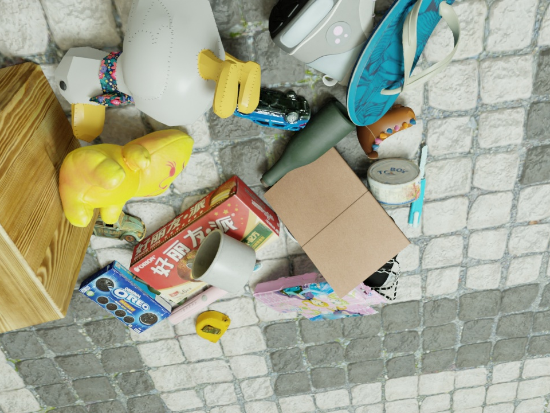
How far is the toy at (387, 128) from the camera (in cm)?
77.6
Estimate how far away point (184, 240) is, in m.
0.855
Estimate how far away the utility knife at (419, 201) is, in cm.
89.4
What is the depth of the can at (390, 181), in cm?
83.9
